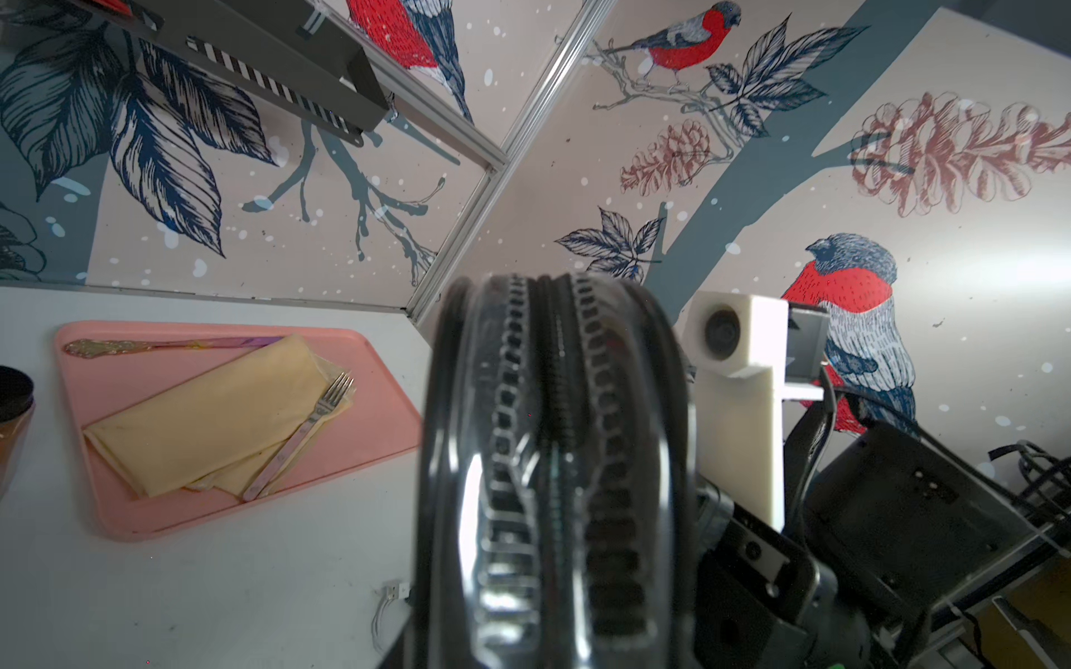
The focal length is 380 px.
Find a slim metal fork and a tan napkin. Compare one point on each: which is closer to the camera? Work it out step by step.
Slim metal fork: at (336, 391), depth ≈ 56.7 cm
Tan napkin: at (225, 419), depth ≈ 43.5 cm
Comparison: 43.5 < 56.7
Closer: tan napkin
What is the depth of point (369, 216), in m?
0.741
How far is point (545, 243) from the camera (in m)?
0.827
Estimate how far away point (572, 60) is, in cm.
79.3
